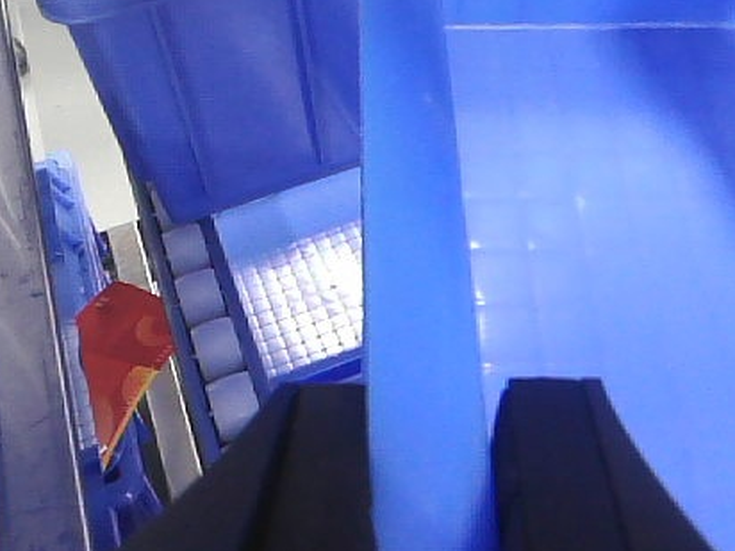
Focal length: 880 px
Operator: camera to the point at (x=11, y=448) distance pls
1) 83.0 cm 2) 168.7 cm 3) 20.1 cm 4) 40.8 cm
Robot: 4) 40.8 cm
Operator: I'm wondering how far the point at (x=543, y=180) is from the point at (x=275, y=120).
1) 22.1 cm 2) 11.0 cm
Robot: 1) 22.1 cm
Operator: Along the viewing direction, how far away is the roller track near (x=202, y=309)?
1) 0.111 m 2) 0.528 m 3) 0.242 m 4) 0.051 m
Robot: 2) 0.528 m
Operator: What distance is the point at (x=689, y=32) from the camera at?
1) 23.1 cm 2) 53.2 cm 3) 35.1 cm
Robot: 3) 35.1 cm
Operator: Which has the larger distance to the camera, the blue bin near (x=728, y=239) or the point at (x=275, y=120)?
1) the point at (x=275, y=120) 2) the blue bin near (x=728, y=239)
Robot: 1) the point at (x=275, y=120)
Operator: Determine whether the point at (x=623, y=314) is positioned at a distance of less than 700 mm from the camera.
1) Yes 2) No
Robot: 1) Yes
